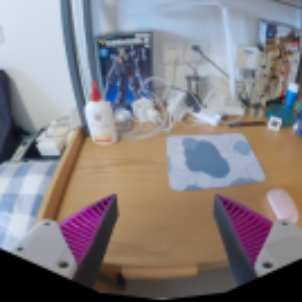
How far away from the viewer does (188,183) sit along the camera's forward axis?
1.637 ft

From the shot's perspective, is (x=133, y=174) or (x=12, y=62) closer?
(x=133, y=174)

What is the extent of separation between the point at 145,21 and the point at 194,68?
0.267 m

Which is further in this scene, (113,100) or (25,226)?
(113,100)

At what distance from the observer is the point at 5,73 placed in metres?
0.718

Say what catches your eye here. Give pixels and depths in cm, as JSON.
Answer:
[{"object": "wooden desk", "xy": [163, 219], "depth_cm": 43.1}, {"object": "small pale pink mouse", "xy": [282, 206], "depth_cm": 37.9}, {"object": "grey-blue mouse mat", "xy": [213, 158], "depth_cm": 55.4}]

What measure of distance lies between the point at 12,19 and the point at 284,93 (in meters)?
1.272

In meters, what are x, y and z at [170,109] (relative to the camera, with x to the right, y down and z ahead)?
(0.064, -0.139, 0.650)

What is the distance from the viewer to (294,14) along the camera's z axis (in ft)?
1.665

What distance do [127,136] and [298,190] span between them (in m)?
0.563

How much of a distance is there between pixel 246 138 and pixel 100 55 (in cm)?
58.0

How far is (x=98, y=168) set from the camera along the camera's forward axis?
564 mm

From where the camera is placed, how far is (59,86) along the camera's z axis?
2.590ft

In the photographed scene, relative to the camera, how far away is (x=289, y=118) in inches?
25.02

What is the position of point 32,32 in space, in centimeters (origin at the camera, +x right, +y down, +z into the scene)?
(-52.2, -47.4, 61.1)

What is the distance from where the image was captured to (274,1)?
487mm

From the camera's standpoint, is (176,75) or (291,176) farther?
(176,75)

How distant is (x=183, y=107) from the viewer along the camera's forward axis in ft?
2.208
